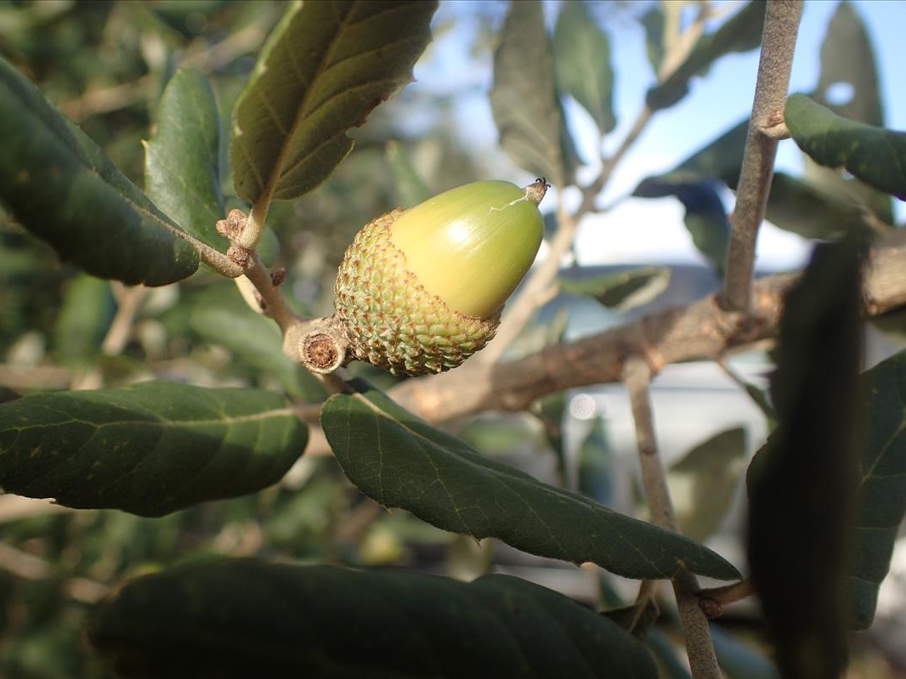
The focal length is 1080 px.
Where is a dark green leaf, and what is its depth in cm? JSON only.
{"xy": [495, 495], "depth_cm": 9.8}
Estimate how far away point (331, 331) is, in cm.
10.9
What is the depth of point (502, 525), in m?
0.095
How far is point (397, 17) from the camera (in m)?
0.087
